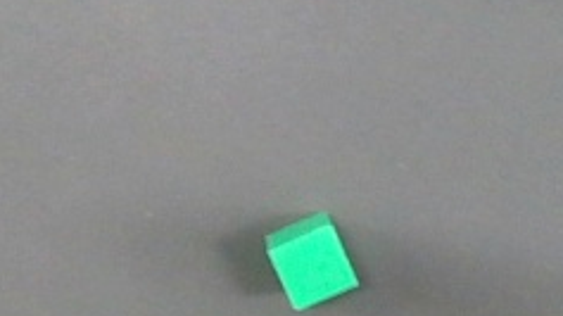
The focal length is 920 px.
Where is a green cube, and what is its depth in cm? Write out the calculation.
Pixel: (310, 260)
Edge pixels: (293, 223), (327, 299)
Size in the image = √((327 − 293)² + (299 − 223)²) = 83 px
Physical size ≈ 4.3 cm
Depth = focal length × physical size / size in the image = 920 × 4.3 / 83 = 47.7 cm
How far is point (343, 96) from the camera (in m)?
0.482
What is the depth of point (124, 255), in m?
0.507
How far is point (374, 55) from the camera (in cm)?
47.6
